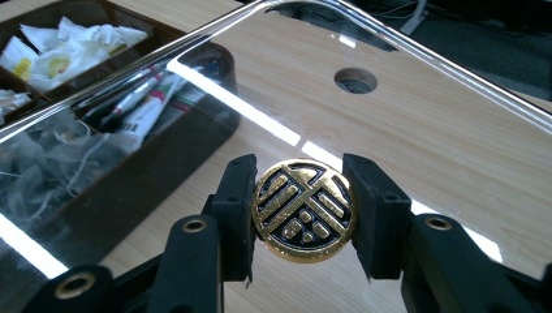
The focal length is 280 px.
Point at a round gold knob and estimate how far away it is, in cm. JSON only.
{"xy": [303, 211], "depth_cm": 8.7}
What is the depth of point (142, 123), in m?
0.225
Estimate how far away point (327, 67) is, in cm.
34.8
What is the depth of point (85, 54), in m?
0.279
